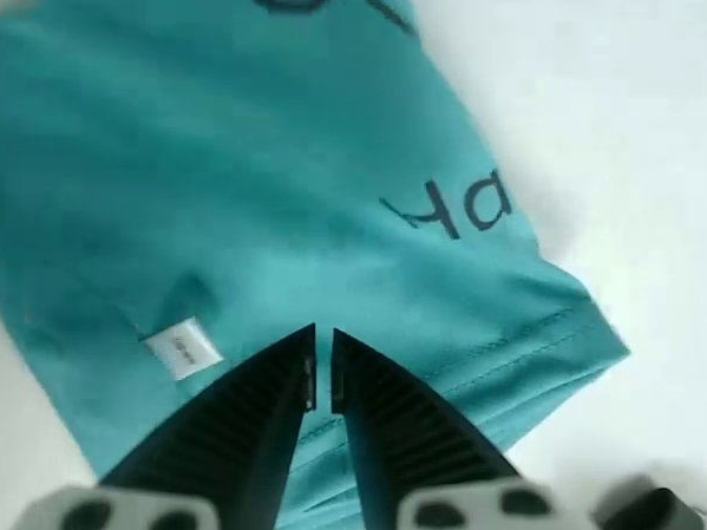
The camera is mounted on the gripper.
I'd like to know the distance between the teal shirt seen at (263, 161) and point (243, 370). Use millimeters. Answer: About 67 mm.
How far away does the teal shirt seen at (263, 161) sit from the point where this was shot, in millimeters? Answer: About 156 mm.
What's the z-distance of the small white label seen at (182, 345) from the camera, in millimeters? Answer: About 166 mm.
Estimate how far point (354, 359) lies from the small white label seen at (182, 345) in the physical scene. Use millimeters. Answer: About 70 mm.
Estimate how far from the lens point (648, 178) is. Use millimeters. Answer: About 174 mm.
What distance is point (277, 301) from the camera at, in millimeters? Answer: About 164 mm.
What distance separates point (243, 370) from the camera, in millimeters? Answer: About 115 mm.
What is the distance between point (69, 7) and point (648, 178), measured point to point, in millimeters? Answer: About 177 mm.
